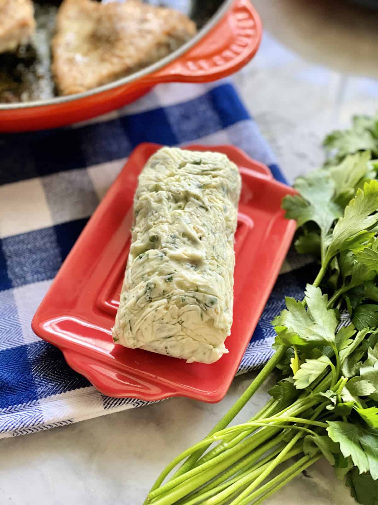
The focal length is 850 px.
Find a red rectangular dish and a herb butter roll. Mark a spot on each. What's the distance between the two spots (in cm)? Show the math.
Red rectangular dish: pixel (104, 275), depth ≈ 45.1 cm
Herb butter roll: pixel (182, 256), depth ≈ 40.4 cm
Offset across the image ≈ 4.3 cm
Depth offset = 45.1 − 40.4 = 4.7 cm
Total distance = √(offset across the image² + depth offset²) = √(4.3² + 4.7²) = 6.4 cm
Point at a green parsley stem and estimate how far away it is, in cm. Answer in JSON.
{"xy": [231, 411], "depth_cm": 40.6}
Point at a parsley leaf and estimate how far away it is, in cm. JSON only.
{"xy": [313, 205], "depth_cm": 46.1}
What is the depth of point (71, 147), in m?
0.526
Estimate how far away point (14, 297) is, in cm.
45.7
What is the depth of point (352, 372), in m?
0.398
